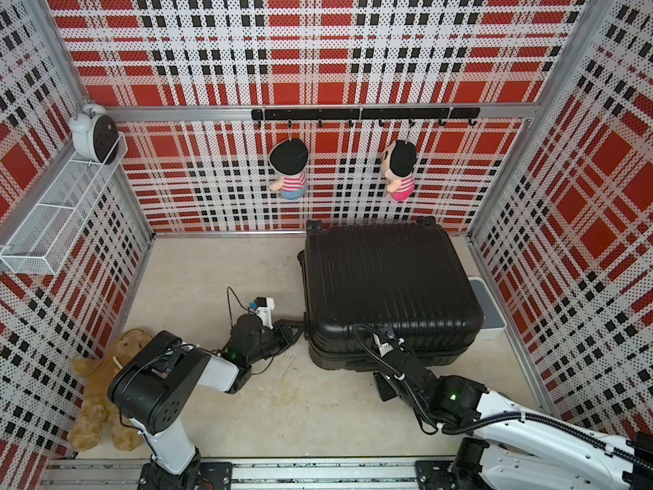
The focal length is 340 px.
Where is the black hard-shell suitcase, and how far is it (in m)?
(385, 276), 0.863 m
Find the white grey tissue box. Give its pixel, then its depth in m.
(494, 323), 0.949 m
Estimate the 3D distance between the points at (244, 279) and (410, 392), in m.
0.674
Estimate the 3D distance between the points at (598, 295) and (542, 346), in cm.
23.5
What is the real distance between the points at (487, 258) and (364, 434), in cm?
77.3
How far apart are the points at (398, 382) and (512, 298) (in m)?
0.708
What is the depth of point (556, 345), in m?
0.895
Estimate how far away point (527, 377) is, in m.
0.924
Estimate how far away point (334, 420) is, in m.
0.845
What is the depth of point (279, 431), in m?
0.825
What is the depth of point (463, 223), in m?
1.250
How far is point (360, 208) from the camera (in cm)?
123.1
